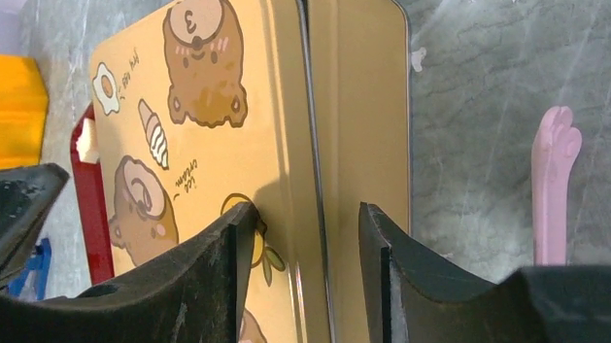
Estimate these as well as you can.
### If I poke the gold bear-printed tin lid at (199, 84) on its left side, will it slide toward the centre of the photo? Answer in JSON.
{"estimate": "yes"}

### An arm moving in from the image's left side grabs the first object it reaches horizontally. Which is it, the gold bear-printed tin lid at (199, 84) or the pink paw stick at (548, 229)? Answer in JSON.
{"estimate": "the gold bear-printed tin lid"}

